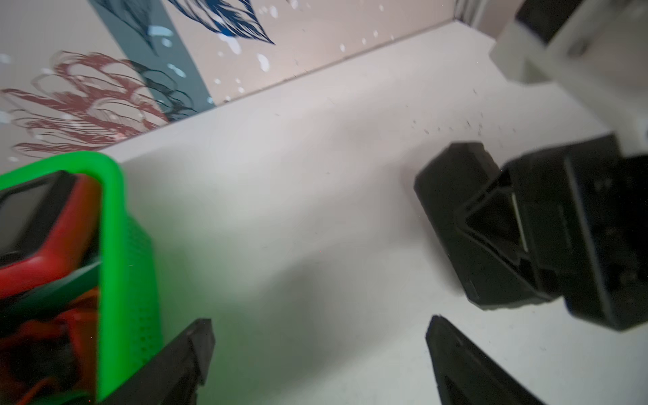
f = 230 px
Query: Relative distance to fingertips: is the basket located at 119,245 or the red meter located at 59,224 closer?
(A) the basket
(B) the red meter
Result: (A)
